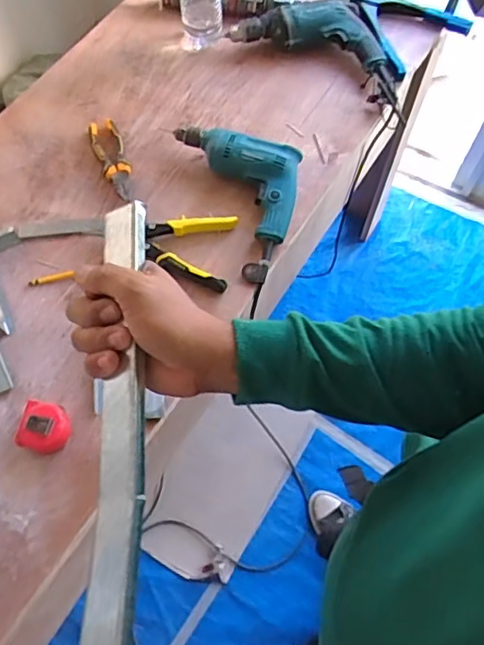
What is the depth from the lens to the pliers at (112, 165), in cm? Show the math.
Opposite edges: (99, 121), (126, 201)
Actual size parallel to the image plane ≈ 14.7 cm
Size in pixels = sqrt((126 - 99)^2 + (201 - 121)^2) = 84 px
Focal length ≈ 560 px
Distance from the camera = focal length * actual size / size in pixels = 560 * 14.7 / 84 = 98.0 cm
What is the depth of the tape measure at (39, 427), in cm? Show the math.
Opposite edges: (54, 402), (36, 453)
Actual size parallel to the image plane ≈ 7.2 cm
Size in pixels = sqrt((54 - 36)^2 + (453 - 402)^2) = 54 px
Distance from the camera = focal length * actual size / size in pixels = 560 * 7.2 / 54 = 74.7 cm
